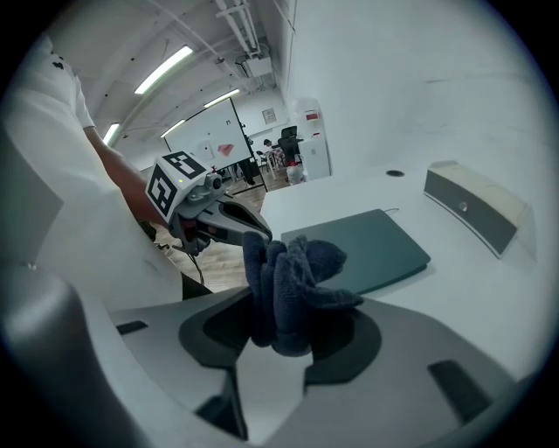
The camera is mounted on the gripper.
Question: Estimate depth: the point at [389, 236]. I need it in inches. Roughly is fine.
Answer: Measured from the camera, the point at [389, 236] is 7 inches away.

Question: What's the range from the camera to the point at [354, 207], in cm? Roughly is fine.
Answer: Relative to the camera, the point at [354, 207] sits at a depth of 29 centimeters.

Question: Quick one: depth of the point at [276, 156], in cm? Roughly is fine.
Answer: The point at [276, 156] is at a depth of 278 centimeters.

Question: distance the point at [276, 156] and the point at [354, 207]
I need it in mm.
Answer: The vector from the point at [276, 156] to the point at [354, 207] has a length of 2881 millimeters.

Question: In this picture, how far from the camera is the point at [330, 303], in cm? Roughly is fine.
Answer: The estimated depth of the point at [330, 303] from the camera is 7 centimeters.

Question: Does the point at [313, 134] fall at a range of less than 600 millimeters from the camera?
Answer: Nope.

